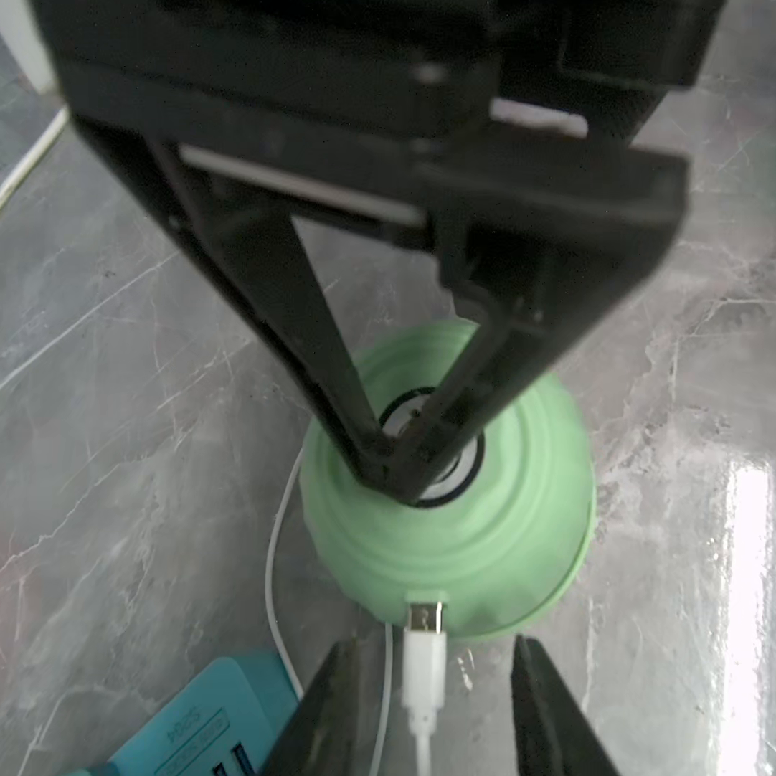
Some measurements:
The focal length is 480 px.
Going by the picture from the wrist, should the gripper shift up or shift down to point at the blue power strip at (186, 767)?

down

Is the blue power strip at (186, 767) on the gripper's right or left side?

left

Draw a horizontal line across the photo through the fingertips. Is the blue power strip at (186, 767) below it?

yes

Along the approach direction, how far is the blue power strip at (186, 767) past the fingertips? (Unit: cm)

4.1

